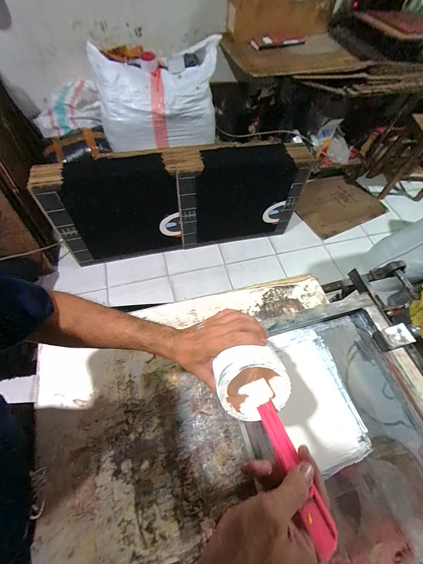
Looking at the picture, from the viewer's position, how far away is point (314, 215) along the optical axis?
6.449 ft

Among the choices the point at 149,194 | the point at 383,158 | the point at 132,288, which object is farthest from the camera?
the point at 383,158

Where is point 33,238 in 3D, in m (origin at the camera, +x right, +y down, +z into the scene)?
(-1.108, -0.272, 1.464)

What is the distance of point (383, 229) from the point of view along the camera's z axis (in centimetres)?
194.1

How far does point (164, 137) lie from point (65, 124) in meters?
0.64

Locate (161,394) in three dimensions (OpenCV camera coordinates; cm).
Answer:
(-12.1, 27.0, 55.7)

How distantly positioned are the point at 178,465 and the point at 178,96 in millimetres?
1423

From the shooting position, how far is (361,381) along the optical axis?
22.68 inches

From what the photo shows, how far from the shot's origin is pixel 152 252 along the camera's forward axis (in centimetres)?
167.7

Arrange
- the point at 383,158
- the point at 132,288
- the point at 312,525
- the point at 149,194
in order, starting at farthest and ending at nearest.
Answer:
the point at 383,158
the point at 132,288
the point at 149,194
the point at 312,525

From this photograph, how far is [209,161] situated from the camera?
1.27 m

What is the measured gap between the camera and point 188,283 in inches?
63.19

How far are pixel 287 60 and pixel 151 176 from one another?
0.92 m

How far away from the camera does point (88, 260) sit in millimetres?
1581

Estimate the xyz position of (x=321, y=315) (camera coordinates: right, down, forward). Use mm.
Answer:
(292, 90, 623)

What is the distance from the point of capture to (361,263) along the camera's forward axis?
5.129 feet

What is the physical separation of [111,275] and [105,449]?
1.35m

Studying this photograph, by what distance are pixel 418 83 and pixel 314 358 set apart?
218.0cm

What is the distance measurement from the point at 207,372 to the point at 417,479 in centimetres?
53.9

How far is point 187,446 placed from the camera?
0.51m

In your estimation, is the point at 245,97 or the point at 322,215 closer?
the point at 245,97

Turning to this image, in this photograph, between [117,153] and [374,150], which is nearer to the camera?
[117,153]

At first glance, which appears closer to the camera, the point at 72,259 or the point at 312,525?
the point at 312,525
